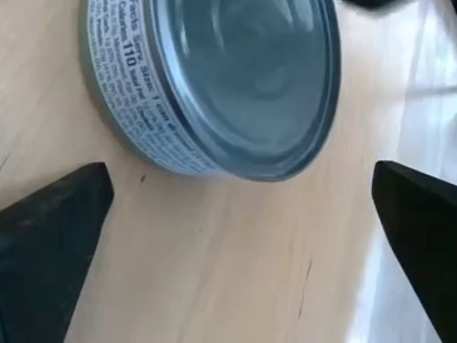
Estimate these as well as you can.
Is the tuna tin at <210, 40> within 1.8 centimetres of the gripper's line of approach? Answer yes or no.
no
